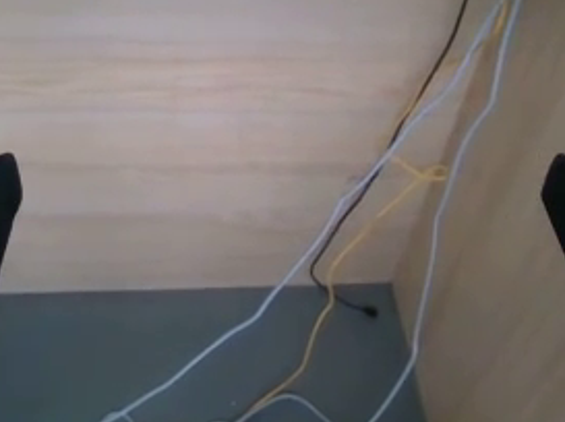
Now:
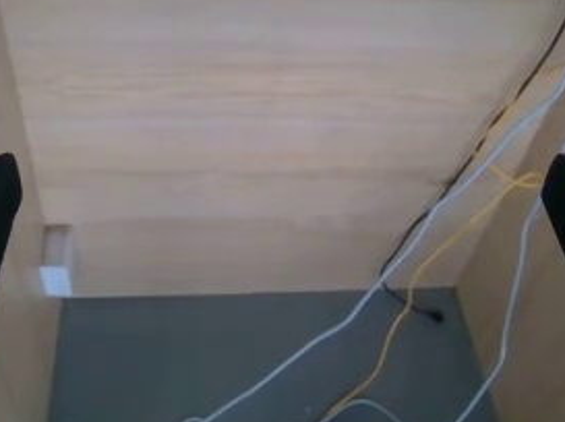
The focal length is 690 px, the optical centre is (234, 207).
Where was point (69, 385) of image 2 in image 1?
out of view
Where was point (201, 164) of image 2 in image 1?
[114, 158]
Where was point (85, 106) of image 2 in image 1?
out of view
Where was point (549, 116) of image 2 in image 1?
[458, 109]
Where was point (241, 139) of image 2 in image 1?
[150, 133]
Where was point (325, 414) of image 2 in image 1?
[249, 409]
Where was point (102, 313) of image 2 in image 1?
[34, 308]
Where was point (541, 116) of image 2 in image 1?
[449, 109]
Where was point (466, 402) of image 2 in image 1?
[393, 398]
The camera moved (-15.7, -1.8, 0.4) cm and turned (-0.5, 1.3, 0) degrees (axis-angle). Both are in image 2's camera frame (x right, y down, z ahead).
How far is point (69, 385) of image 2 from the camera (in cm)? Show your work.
Same point in image 1: out of view, so can't triangulate
Depth ≈ 116.9 cm
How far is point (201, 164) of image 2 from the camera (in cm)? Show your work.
Same point in image 1: (114, 158)
Lens distortion: small
Without the rotation = (114, 158) rotated by (0.5, -1.3, 0) degrees = (98, 152)
Parallax in x = 98 - 201 = -103 px
Pixels from centre = 98 - 234 = -136 px
Depth = (focal length × move right - pixels from centre × move ahead) / parallax = (690 × (-15.7) - (-136) × 0.4) / (-103) = (-10833 - (-54.4)) / (-103) = -10778.6 / (-103) = 104.6 cm
